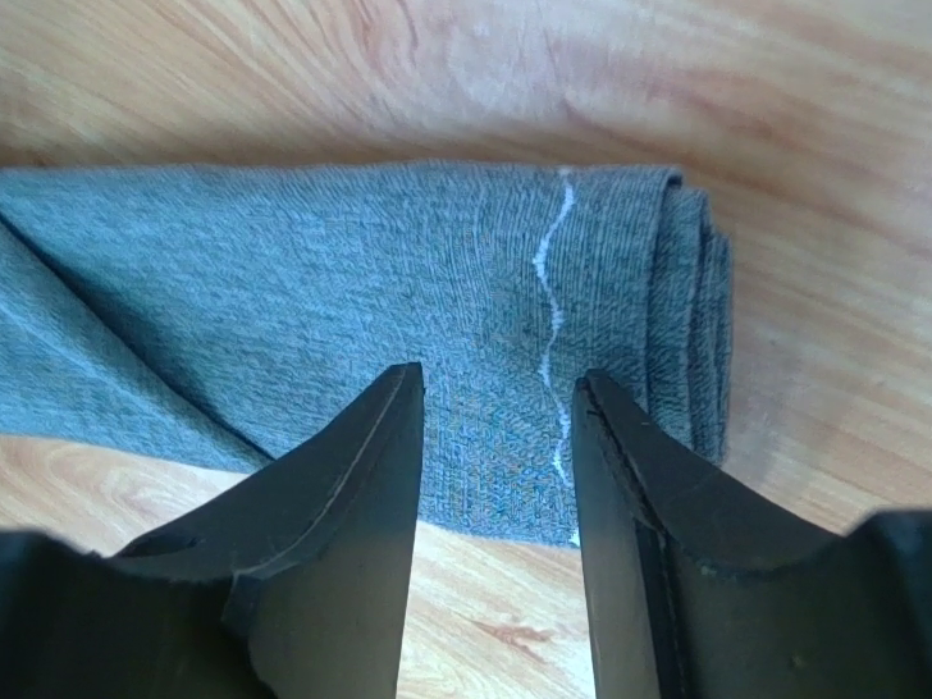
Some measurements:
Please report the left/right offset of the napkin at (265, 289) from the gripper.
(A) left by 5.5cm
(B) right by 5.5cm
(A)
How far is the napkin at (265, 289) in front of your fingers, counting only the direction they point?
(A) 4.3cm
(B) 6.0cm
(A)
